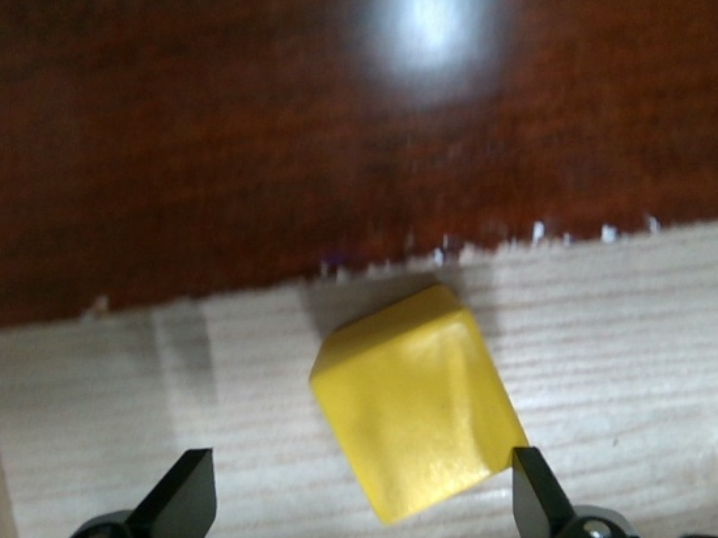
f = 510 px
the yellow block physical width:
4.8 centimeters.
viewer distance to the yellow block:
14.2 centimeters.
